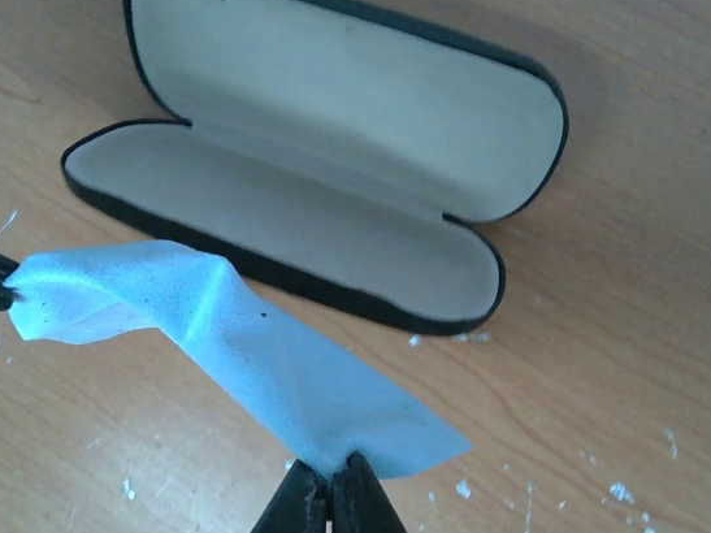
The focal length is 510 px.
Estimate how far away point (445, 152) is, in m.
0.180
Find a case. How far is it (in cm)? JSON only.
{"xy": [343, 137], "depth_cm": 19.6}
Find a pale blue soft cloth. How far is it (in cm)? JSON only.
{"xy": [320, 399], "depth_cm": 10.2}
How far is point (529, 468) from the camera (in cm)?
19.1
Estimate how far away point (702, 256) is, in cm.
18.3
